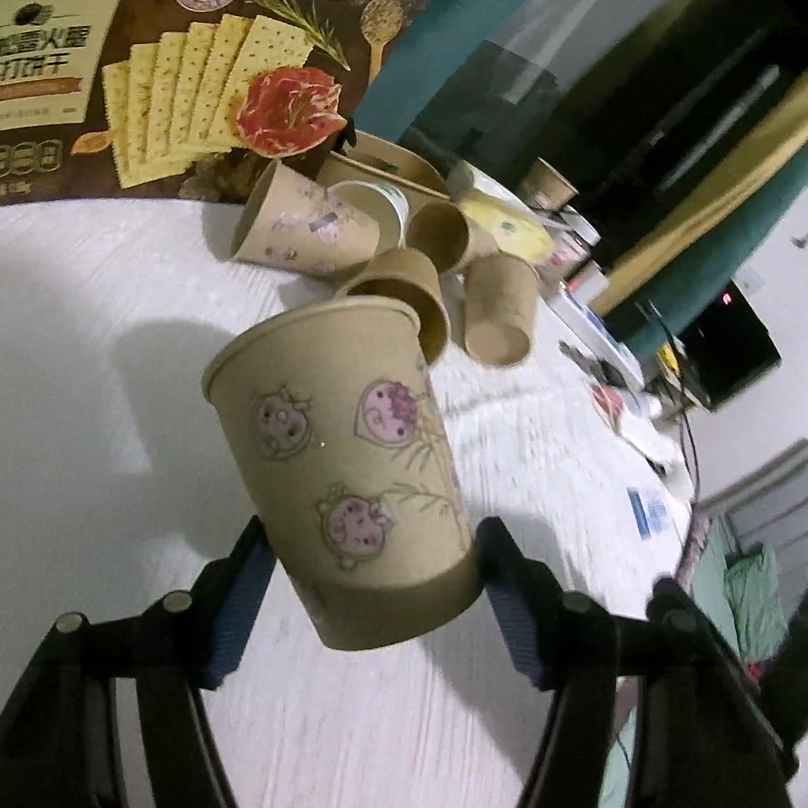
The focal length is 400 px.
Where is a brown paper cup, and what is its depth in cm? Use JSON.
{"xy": [322, 399], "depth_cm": 8.4}
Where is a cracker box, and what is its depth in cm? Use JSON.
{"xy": [198, 127], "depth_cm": 19.4}
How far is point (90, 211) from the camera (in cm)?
19.3
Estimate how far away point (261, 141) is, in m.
0.227
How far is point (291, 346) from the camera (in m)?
0.083
